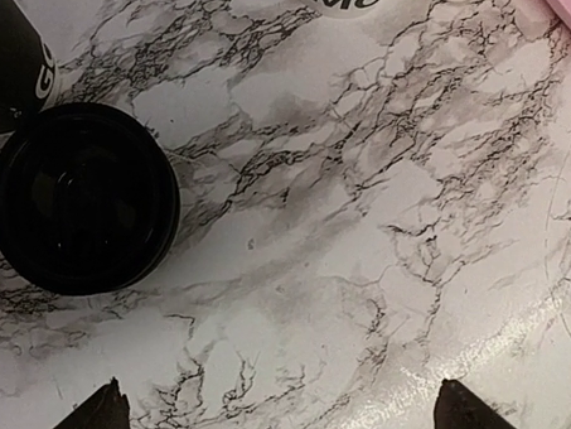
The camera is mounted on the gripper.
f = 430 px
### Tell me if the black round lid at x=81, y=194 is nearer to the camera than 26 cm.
yes

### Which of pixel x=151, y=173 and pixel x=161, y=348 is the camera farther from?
pixel x=161, y=348

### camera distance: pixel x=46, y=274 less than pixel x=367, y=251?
yes

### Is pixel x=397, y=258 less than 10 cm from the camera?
no

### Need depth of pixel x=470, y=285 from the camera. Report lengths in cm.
22.6

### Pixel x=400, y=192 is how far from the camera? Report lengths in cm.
23.0

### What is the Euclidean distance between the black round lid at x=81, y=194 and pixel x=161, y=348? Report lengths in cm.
9.4

